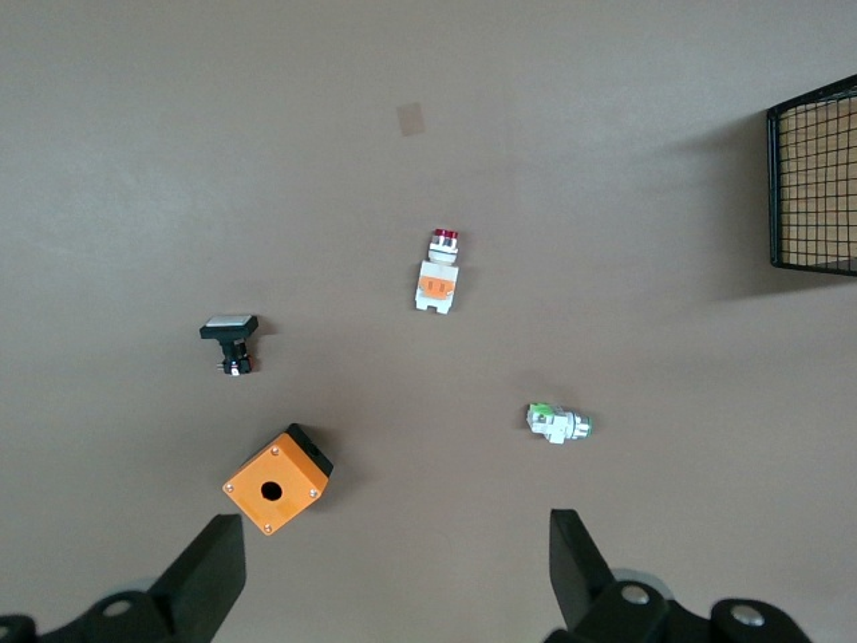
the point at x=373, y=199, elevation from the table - 0.0 cm
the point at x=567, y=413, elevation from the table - 2.0 cm
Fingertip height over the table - 39.4 cm
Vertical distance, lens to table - 54.3 cm
